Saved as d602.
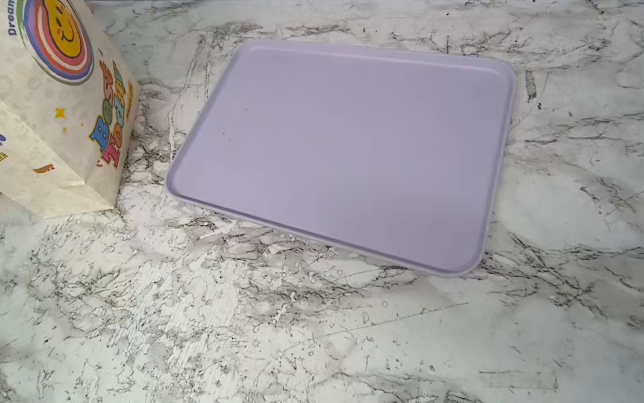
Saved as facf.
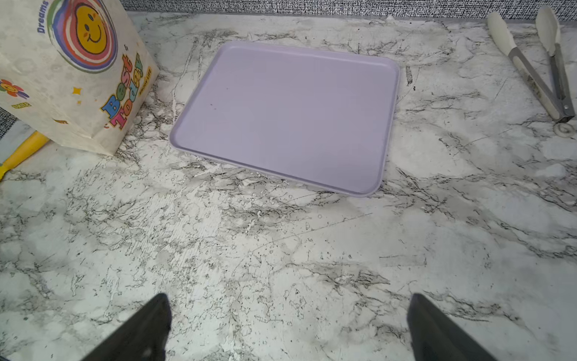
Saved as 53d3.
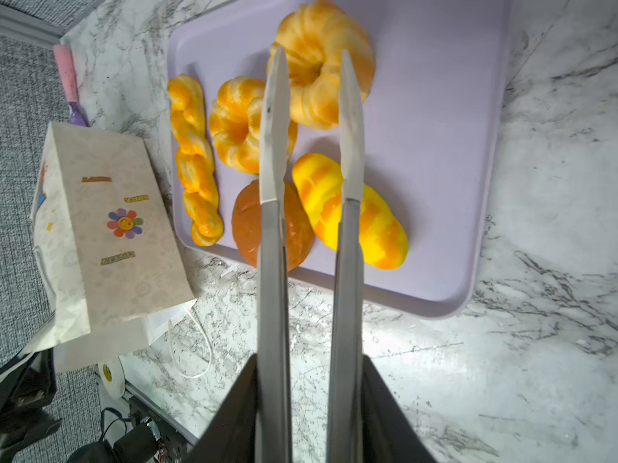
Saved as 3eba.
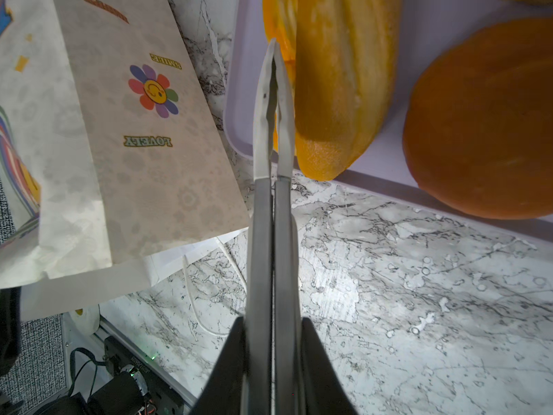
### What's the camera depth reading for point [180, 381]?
About 35.3cm.

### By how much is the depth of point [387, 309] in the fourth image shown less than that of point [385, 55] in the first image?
35.3cm.

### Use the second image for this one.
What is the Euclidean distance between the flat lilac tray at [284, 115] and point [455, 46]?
About 34.8cm.

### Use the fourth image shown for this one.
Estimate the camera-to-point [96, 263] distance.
About 12.5cm.

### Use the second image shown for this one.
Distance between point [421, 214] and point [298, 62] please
About 35.5cm.

